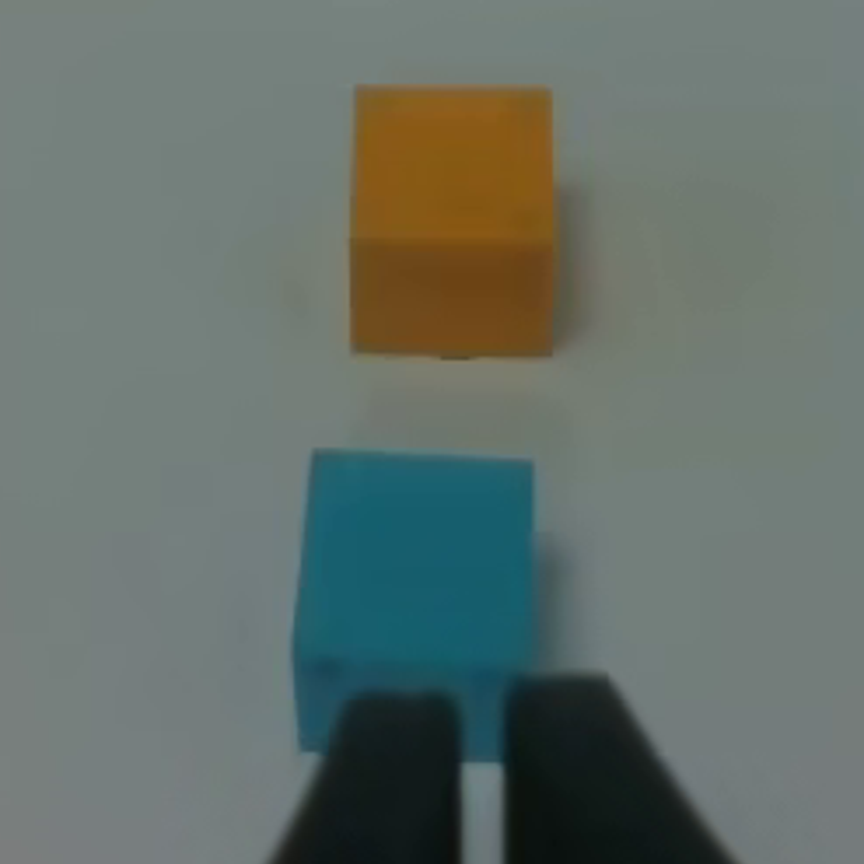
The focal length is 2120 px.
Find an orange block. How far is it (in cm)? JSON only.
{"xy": [449, 162], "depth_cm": 42.5}
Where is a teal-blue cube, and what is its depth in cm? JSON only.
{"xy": [421, 585], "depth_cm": 36.9}
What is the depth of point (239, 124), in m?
0.481
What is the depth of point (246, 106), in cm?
48.5
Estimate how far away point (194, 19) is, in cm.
50.2
